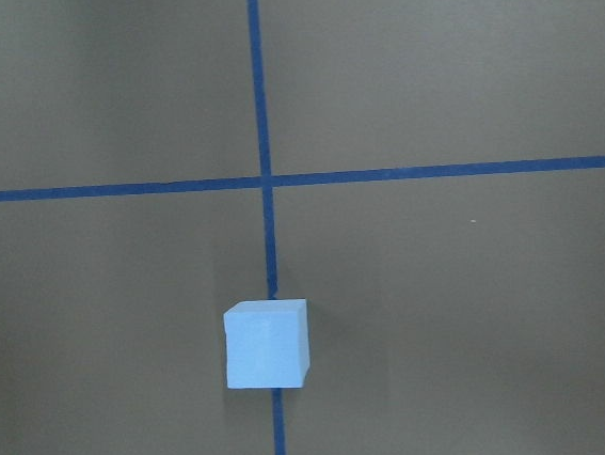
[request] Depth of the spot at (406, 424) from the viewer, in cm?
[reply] Estimated at 42.6 cm.
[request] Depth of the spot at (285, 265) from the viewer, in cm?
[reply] Estimated at 44.0 cm.
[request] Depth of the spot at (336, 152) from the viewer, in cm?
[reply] Estimated at 43.4 cm.
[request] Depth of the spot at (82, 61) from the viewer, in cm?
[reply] Estimated at 46.0 cm.
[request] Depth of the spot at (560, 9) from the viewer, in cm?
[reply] Estimated at 41.0 cm.
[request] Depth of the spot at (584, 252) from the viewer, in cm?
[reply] Estimated at 40.9 cm.
